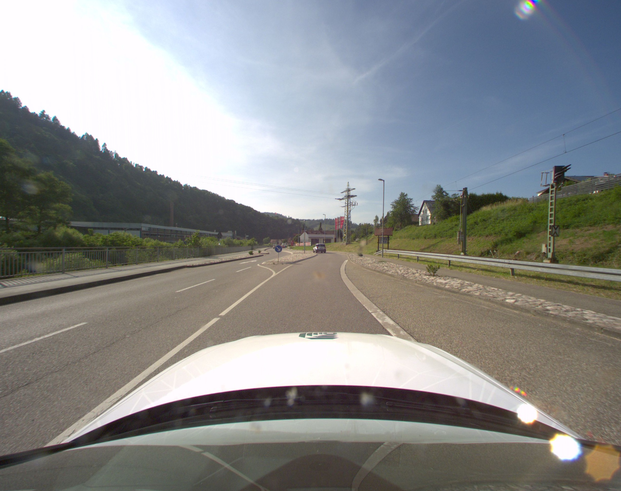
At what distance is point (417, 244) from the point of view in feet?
164

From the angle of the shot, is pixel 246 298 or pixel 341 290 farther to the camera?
pixel 341 290

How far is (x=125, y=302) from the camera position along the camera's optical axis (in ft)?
20.7

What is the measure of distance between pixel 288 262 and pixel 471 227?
103ft

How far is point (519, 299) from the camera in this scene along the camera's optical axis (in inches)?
225

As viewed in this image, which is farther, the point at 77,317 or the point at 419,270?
the point at 419,270

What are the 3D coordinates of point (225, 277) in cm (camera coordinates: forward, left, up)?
(1114, 428, -157)

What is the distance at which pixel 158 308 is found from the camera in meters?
5.67

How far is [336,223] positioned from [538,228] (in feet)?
147

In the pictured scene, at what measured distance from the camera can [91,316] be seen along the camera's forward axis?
16.7 feet

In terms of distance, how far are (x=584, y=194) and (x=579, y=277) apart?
2579cm

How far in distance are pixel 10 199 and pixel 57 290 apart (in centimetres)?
8165

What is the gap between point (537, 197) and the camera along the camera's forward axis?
30.3m

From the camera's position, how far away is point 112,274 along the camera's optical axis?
11197 mm

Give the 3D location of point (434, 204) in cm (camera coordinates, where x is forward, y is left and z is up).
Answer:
(6108, -3159, 1016)

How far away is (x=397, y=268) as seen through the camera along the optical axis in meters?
12.6

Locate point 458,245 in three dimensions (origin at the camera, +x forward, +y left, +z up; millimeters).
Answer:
(34069, -21058, -165)

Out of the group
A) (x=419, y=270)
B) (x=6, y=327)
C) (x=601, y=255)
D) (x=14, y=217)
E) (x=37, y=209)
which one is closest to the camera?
(x=6, y=327)

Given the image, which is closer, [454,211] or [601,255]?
[601,255]

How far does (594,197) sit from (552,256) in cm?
1180

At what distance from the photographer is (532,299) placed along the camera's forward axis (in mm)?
5660

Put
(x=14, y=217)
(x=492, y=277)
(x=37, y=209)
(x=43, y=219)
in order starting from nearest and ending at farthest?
(x=492, y=277) → (x=14, y=217) → (x=43, y=219) → (x=37, y=209)

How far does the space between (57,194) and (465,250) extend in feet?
336
